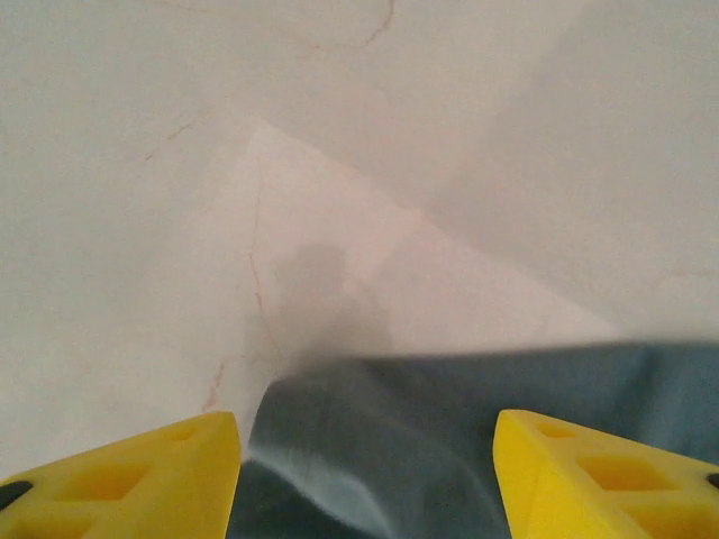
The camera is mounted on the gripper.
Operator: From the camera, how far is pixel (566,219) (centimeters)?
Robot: 20.8 cm
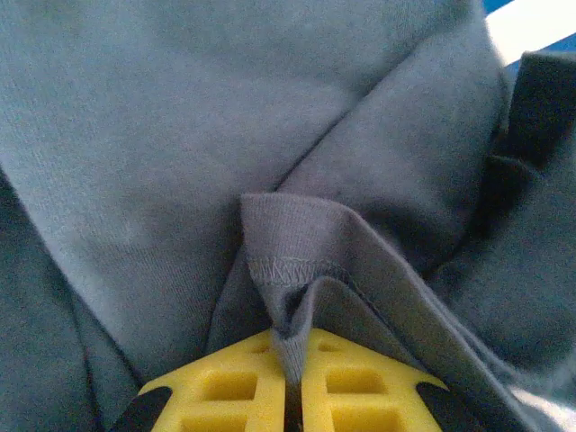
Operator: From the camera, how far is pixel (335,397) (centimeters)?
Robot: 6.0 cm
